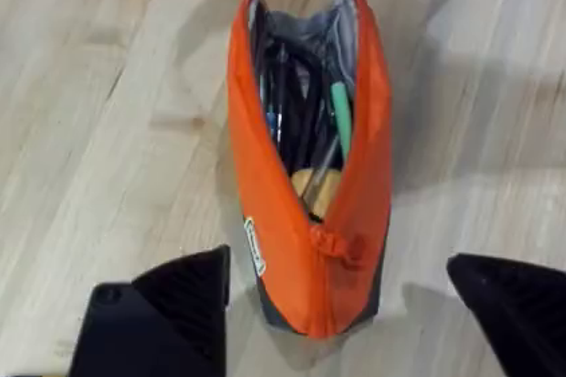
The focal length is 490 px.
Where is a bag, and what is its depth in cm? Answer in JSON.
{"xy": [318, 258], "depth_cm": 26.3}
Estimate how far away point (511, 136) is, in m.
0.354
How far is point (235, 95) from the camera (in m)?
0.292
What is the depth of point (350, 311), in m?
0.295
